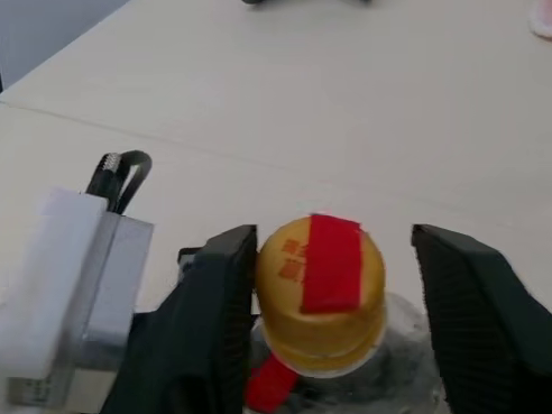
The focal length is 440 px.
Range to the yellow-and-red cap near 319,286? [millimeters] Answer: ~89 mm
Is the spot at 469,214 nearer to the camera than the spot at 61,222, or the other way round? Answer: the spot at 61,222
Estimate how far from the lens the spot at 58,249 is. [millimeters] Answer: ~98 mm
